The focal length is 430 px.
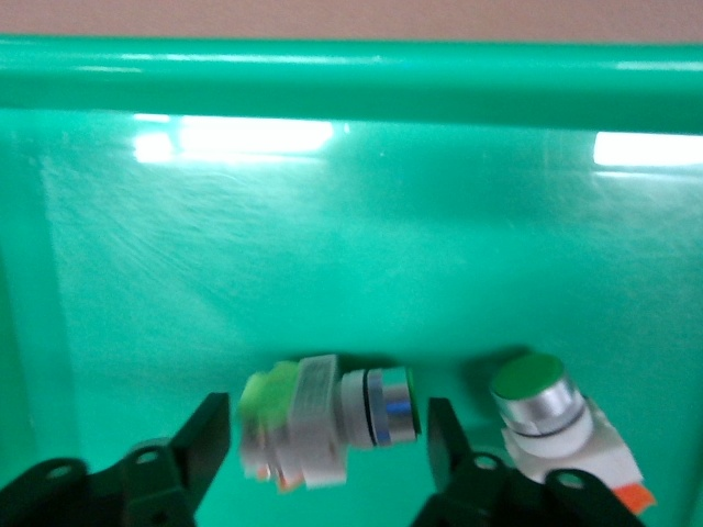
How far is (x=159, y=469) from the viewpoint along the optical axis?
0.11m

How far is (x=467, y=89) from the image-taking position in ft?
0.42

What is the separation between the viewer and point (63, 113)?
16.3 cm

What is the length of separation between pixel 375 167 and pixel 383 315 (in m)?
0.06

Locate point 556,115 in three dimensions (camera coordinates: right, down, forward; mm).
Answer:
(65, -49, 137)

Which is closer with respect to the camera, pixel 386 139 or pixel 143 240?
pixel 386 139

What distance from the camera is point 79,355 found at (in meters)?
0.19

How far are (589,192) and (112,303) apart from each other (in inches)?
7.60

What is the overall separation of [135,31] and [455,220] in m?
0.13

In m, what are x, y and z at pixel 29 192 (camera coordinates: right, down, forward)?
(-0.134, -0.031, 0.173)

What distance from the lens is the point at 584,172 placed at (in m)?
0.14

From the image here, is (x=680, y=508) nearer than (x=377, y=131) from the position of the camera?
No

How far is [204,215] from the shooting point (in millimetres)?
166

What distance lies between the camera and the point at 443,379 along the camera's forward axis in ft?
0.56

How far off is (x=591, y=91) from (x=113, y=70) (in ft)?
0.48

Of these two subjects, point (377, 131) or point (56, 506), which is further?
point (377, 131)

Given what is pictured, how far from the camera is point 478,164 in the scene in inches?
5.85

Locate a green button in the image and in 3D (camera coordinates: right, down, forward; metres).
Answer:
[330,417], at (-0.008, 0.050, 0.141)
